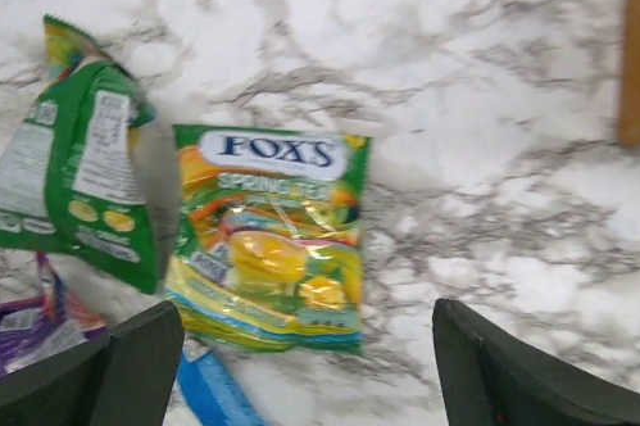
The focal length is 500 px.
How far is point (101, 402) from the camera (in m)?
0.10
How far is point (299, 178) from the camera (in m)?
0.33
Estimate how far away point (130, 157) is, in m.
0.29
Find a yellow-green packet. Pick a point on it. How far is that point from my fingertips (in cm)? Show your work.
Where the fingertips would meet: pixel (306, 310), depth ≈ 14.9 cm
Yellow-green packet: pixel (268, 235), depth ≈ 32.0 cm
Ahead = object depth − fingertip depth = 32.0 − 14.9 = 17.1 cm
Right of the fingertips ≈ -3.2 cm
Down from the fingertips ≈ -2.6 cm
Straight-line distance = √(ahead² + right² + down²) = √(17.1² + (-3.2)² + (-2.6)²) = 17.6 cm
